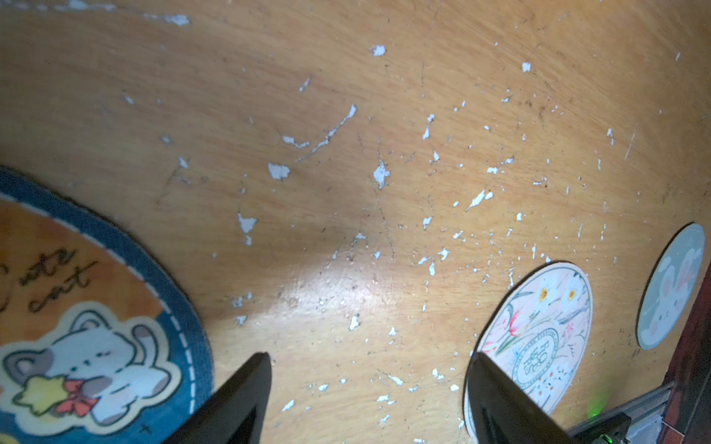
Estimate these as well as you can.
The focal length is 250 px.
the coaster at pixel (107, 359) left-right offset: 96 millimeters left.
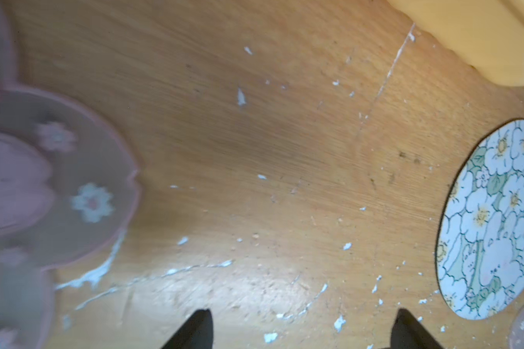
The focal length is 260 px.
the floral coaster at pixel (504, 196) left-right offset: 195 millimeters right.
